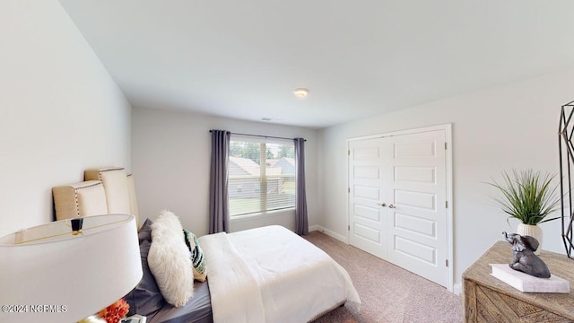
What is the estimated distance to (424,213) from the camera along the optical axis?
8.95 feet

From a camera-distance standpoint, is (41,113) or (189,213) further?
(189,213)

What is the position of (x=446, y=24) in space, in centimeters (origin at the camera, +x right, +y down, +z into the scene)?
(94, -81, 120)

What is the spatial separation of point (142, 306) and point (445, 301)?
2911mm

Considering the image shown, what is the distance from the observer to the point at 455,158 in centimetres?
245

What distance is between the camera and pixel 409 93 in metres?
2.34

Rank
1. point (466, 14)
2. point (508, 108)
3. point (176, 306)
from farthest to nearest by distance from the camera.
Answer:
point (508, 108) > point (176, 306) > point (466, 14)

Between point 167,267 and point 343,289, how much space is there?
1.60 meters

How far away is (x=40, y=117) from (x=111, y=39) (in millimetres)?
776

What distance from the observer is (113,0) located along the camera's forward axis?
1.03m

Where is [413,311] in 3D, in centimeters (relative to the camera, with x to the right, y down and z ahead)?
(131, 156, 211)

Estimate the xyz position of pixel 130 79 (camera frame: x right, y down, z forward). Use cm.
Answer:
(-150, -79, 195)

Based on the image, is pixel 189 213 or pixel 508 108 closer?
pixel 508 108

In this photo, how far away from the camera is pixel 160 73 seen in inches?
71.5

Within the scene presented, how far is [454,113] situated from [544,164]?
0.91 m

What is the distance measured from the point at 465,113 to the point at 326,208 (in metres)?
2.90

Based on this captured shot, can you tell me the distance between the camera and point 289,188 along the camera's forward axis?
4.34 metres

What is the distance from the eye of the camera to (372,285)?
2.55 m

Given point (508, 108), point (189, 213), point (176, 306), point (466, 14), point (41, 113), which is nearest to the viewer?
point (41, 113)

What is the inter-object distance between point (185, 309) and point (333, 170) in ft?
11.2

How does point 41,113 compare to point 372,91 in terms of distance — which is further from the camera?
point 372,91

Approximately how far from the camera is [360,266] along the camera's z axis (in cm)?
302

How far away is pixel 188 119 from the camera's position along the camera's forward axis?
3.28 meters
